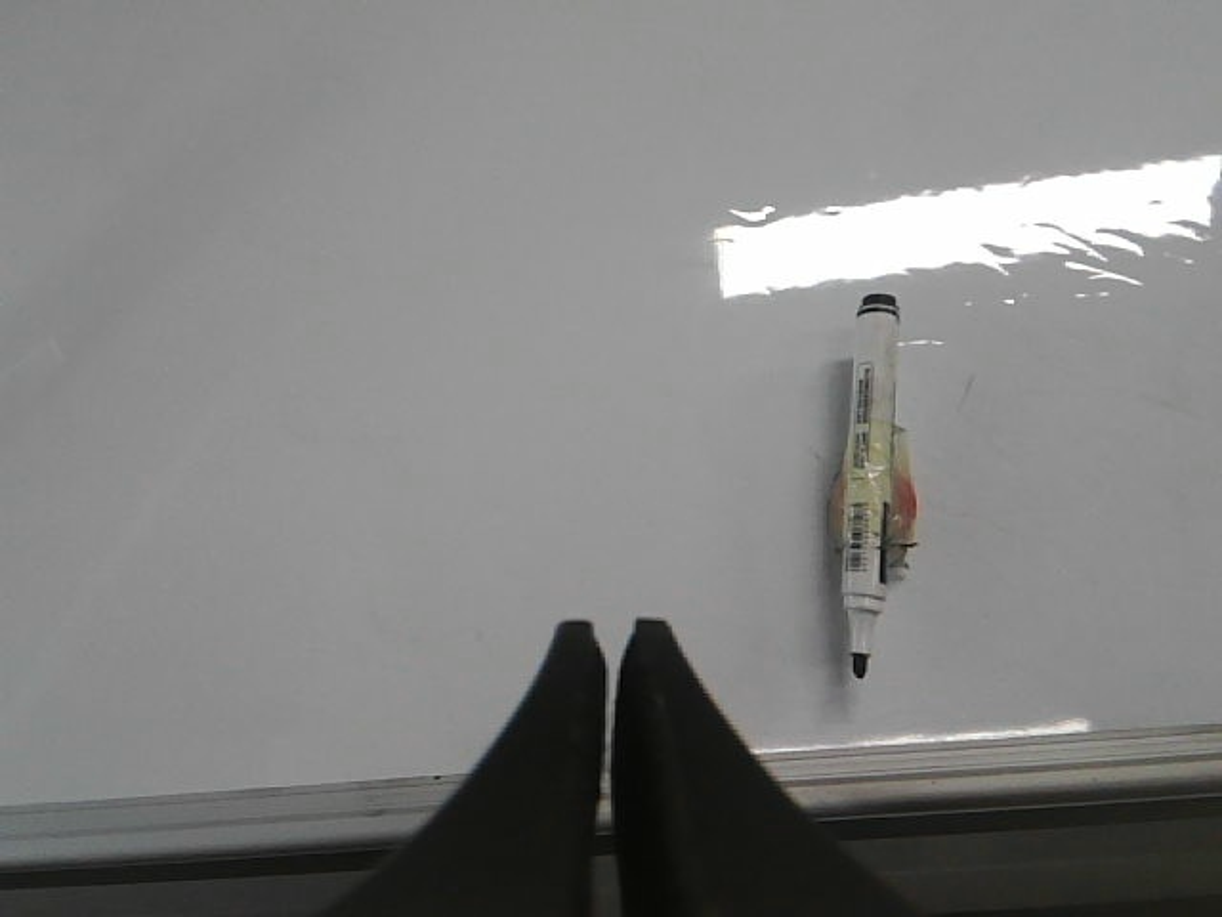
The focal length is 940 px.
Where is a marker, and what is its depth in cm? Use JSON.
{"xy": [867, 472], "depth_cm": 32.3}
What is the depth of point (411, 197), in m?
0.408
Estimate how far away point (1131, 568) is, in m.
0.334
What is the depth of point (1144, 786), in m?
0.305
